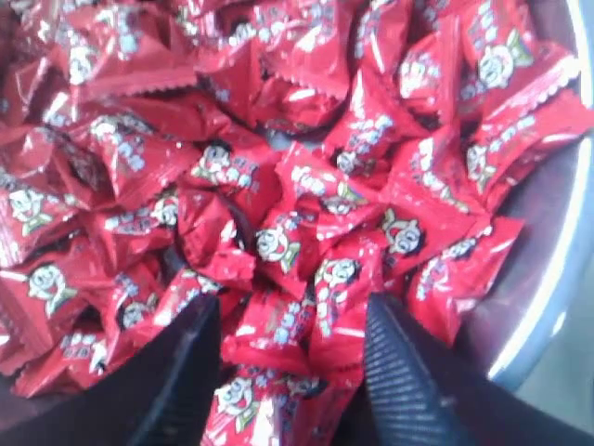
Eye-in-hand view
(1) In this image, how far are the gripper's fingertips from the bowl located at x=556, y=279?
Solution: roughly 7.0 centimeters
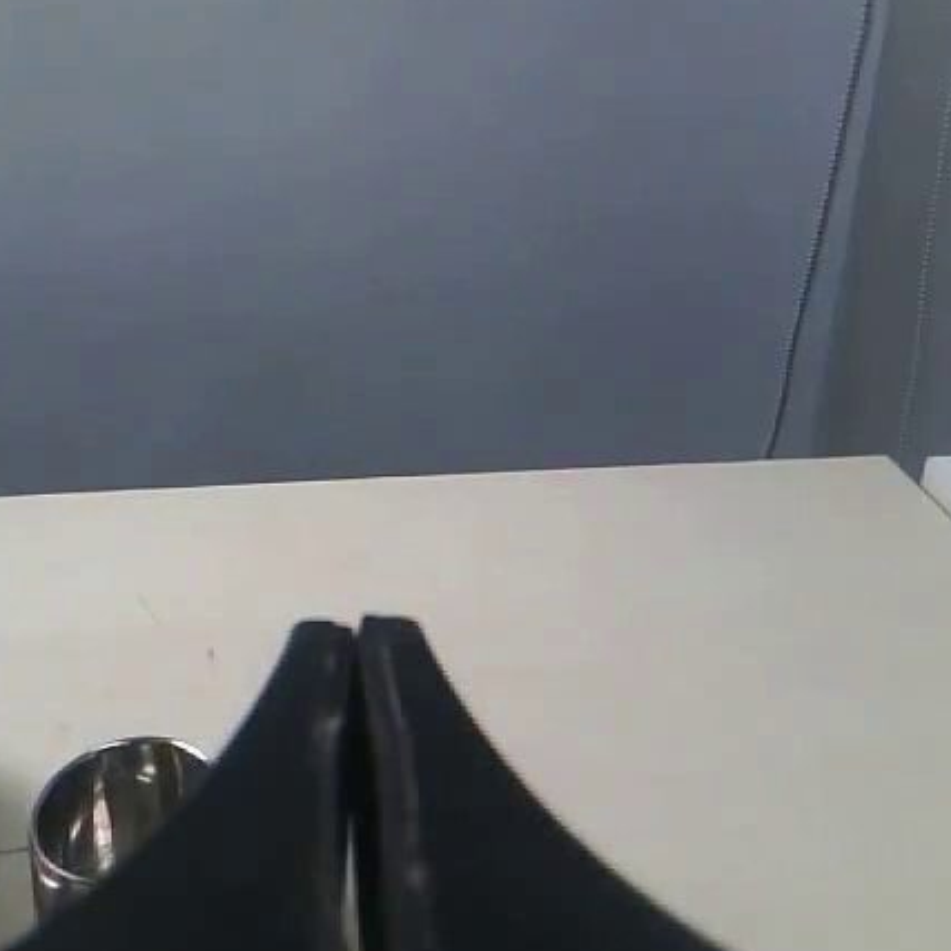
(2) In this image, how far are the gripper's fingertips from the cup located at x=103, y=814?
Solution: roughly 33.1 centimeters
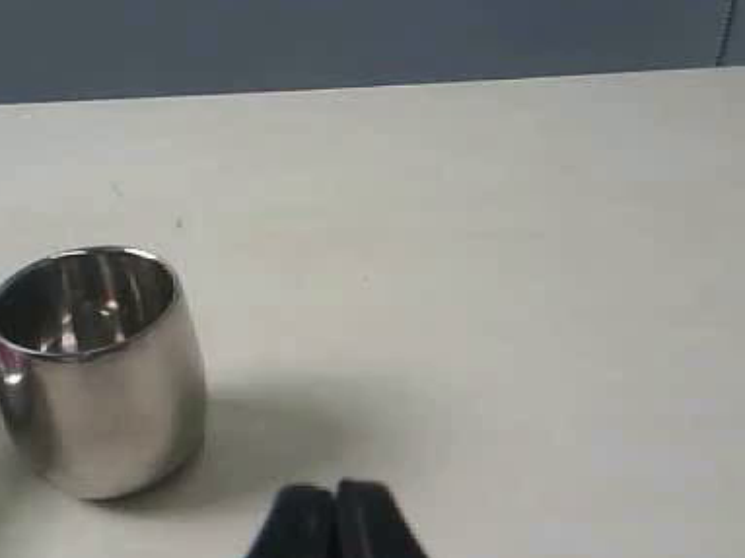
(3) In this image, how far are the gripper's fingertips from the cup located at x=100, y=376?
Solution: roughly 21.1 centimeters
